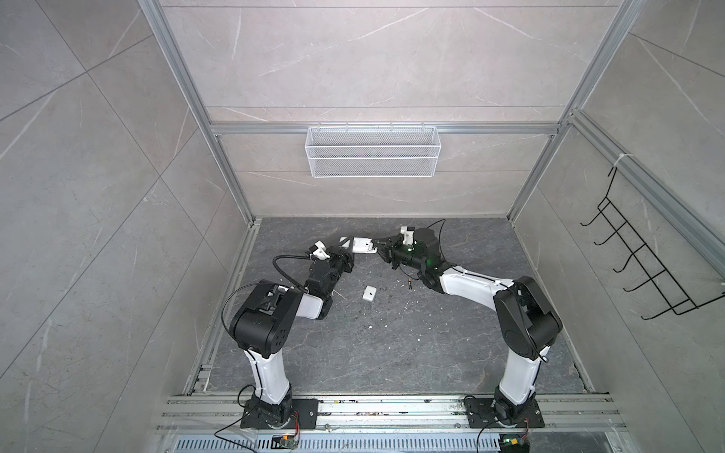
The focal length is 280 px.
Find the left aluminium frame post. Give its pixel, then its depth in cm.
(187, 82), 80.9 cm
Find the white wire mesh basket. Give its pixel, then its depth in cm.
(332, 157), 101.4 cm
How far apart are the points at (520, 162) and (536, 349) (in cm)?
80.5
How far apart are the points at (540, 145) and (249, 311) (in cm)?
109.0
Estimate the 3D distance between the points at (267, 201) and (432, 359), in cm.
90.9
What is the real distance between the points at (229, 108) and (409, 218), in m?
0.79
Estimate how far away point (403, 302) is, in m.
0.97
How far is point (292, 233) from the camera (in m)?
1.17
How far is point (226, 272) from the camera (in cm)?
109.0
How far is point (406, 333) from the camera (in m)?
0.90
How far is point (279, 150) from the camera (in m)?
1.02
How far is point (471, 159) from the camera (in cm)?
105.1
